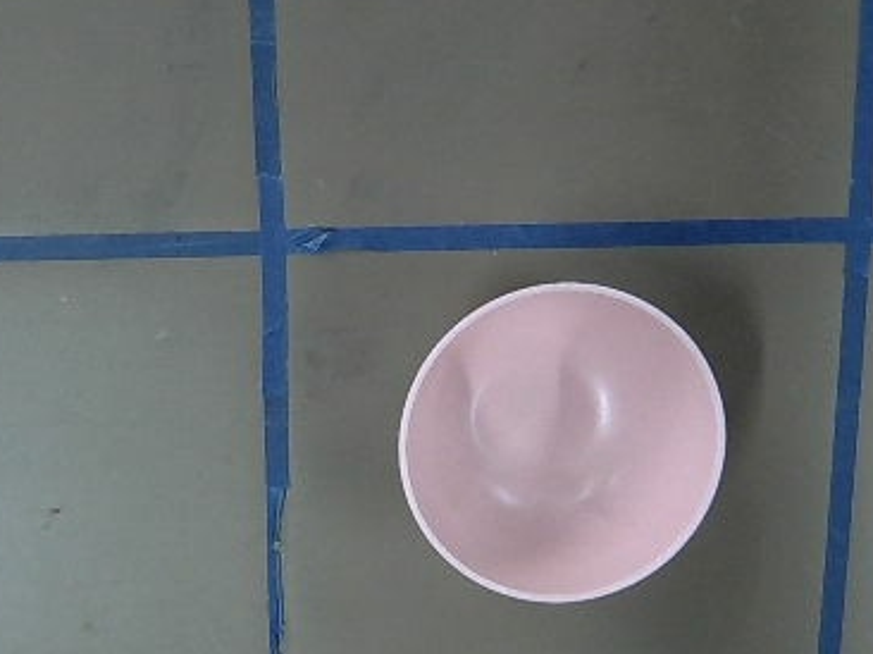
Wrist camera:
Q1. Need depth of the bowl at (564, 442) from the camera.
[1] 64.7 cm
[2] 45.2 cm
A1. [2] 45.2 cm

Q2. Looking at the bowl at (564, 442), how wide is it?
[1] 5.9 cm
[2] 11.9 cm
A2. [2] 11.9 cm

